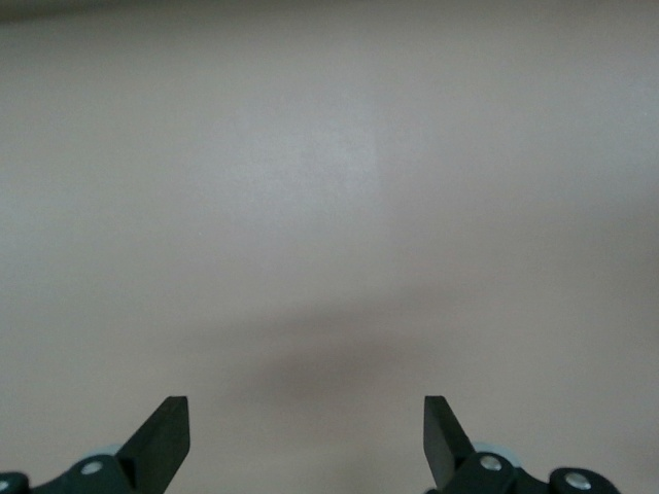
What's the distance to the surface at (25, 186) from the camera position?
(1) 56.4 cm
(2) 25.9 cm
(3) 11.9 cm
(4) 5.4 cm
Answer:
(1) 56.4 cm
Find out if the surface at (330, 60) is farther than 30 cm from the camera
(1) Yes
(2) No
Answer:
(1) Yes
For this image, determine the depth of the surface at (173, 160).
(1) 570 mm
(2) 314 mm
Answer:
(1) 570 mm
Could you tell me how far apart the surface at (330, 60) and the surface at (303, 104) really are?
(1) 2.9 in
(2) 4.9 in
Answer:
(1) 2.9 in
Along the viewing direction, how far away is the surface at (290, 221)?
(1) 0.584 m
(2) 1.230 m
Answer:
(1) 0.584 m
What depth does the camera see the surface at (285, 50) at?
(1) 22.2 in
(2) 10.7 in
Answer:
(1) 22.2 in
